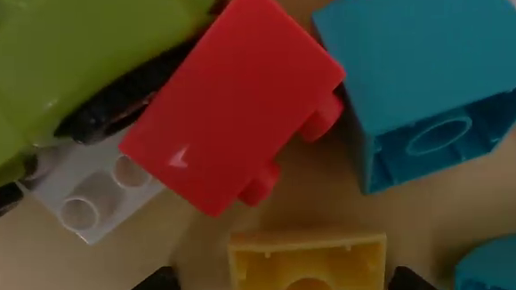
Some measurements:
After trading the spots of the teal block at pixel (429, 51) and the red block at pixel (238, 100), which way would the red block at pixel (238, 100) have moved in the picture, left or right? Right.
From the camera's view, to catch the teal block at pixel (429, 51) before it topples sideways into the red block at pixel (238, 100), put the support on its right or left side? Left.
